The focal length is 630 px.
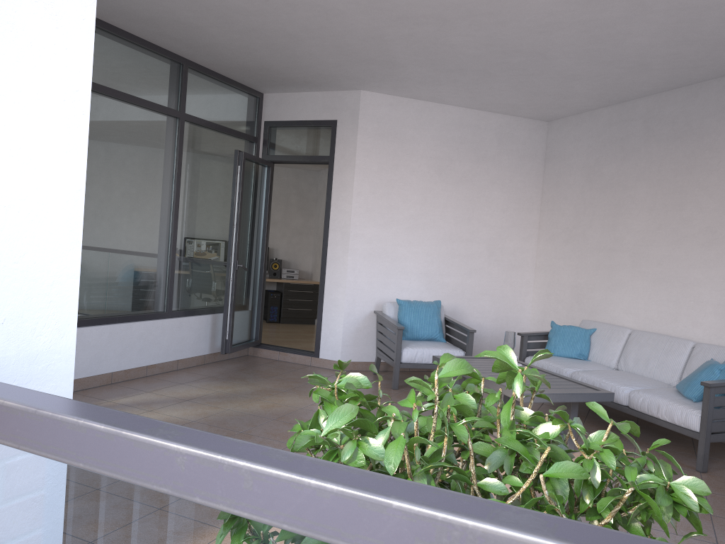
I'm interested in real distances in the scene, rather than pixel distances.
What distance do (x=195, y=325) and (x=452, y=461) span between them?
213 inches

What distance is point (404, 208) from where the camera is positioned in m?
6.67

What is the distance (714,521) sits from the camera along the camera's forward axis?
332 cm

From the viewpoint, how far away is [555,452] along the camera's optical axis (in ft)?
2.98

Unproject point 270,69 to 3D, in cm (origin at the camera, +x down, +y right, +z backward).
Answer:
(-191, -87, -590)

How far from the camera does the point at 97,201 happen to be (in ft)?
16.5

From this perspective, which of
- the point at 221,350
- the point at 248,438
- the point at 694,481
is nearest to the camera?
the point at 694,481

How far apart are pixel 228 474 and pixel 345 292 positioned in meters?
5.94

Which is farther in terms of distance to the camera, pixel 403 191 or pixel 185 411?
pixel 403 191

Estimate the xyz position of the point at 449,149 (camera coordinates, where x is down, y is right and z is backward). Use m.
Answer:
(-1.32, 0.94, -6.80)

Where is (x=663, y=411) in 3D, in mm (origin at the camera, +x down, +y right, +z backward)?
(983, 2117, -4413)

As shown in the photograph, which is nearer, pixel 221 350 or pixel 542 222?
pixel 221 350

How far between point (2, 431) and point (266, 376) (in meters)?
5.40

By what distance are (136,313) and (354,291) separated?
2.16m

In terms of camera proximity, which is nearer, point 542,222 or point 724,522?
point 724,522

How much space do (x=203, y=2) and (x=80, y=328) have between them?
2615 mm

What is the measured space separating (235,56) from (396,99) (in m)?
1.79

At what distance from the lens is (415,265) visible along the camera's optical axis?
6753 mm

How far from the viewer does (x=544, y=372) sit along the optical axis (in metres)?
4.74

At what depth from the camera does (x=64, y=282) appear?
1.12 m

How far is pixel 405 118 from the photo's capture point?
260 inches

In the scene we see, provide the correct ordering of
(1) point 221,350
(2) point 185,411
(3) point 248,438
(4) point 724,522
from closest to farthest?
1. (4) point 724,522
2. (3) point 248,438
3. (2) point 185,411
4. (1) point 221,350

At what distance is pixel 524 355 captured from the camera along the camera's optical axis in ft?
19.8
